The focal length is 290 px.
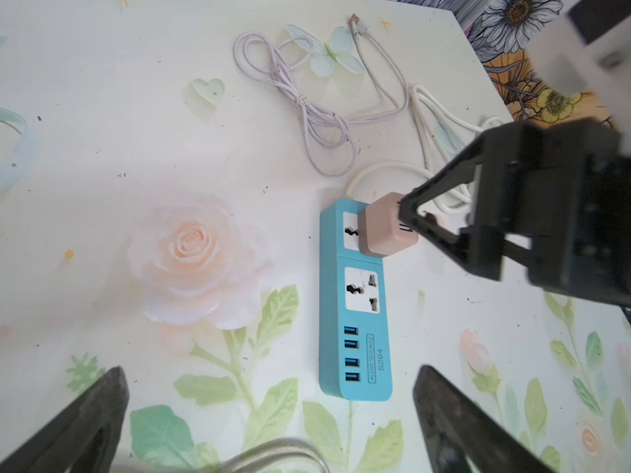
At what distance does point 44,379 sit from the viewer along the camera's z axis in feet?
0.559

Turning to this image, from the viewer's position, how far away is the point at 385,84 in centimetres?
42.4

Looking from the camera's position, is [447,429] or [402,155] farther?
[402,155]

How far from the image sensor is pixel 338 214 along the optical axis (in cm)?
28.0

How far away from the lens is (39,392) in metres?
0.168

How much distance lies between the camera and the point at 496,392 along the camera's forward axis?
1.122 ft

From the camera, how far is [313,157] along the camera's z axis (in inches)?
12.86

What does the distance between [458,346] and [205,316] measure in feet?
0.863

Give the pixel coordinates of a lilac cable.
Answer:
[301, 103]

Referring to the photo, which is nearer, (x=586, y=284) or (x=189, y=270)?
(x=586, y=284)

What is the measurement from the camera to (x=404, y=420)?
0.929ft

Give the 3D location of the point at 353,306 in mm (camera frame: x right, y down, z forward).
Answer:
(30, 55, 257)

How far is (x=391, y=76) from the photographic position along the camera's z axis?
0.436 meters

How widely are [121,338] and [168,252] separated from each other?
0.067 m

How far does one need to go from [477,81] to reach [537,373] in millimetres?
427

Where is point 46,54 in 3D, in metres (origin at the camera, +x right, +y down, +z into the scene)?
(-0.241, -0.153, 0.223)

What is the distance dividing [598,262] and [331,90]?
12.37 inches

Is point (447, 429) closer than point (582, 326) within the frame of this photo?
Yes
